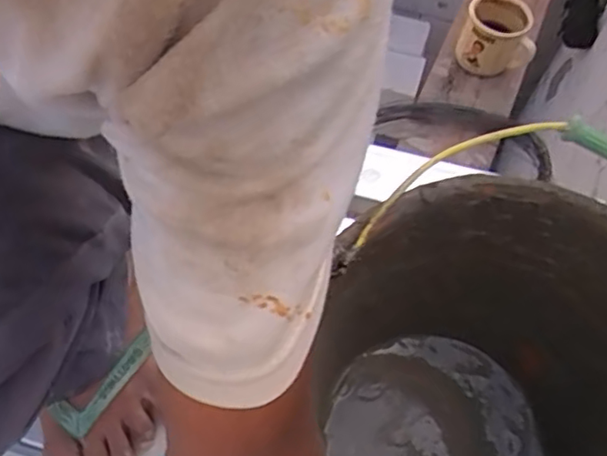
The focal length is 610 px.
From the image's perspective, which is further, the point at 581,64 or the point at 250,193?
the point at 581,64

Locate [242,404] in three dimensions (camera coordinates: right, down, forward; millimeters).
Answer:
(-22, 63, 214)

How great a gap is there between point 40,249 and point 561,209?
13.08 inches

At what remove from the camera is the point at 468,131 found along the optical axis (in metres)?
0.74

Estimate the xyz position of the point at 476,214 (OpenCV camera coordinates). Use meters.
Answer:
(0.119, -0.009, 0.433)

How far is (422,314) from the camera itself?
51.1 centimetres

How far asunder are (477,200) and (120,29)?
0.33 metres

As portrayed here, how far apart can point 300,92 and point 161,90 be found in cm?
3.7

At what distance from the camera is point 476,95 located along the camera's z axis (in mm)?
804

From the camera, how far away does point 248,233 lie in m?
0.18

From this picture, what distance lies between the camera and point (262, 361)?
0.21m

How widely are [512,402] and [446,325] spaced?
0.08 meters

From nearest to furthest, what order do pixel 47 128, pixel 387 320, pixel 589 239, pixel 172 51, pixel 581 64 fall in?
pixel 172 51 < pixel 47 128 < pixel 589 239 < pixel 387 320 < pixel 581 64

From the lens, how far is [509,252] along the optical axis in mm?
461

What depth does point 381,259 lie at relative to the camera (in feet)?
1.47

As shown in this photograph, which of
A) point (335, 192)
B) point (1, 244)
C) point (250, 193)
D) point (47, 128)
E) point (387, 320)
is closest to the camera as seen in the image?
point (250, 193)

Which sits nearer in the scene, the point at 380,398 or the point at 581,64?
the point at 380,398

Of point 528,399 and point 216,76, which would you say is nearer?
point 216,76

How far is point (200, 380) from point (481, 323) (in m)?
0.38

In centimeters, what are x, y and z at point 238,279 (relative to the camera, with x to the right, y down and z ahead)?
(-2.1, 1.6, 19.2)

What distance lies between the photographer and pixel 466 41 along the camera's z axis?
2.611 feet

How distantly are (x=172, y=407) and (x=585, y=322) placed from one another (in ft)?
1.12

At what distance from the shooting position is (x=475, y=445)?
508 mm
